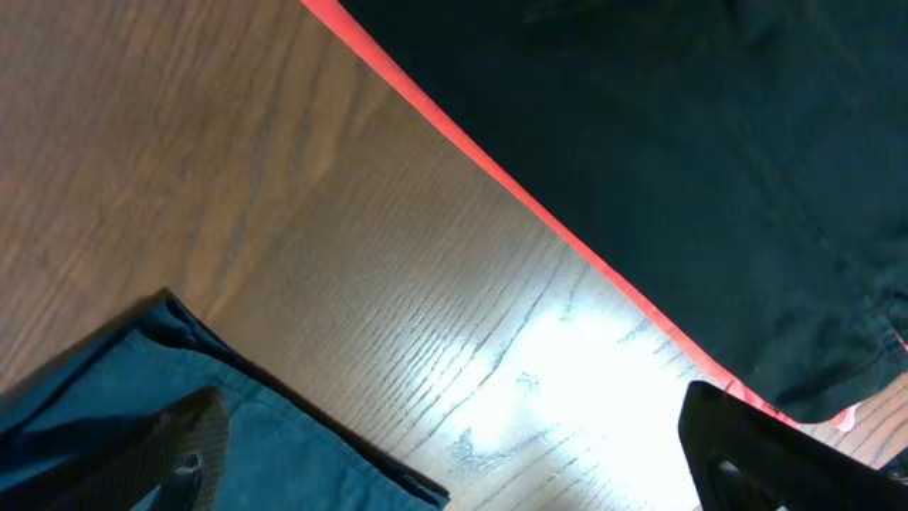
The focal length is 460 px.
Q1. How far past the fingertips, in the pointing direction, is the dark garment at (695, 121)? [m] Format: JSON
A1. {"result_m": 0.20}

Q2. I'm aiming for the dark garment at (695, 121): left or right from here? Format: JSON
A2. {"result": "right"}

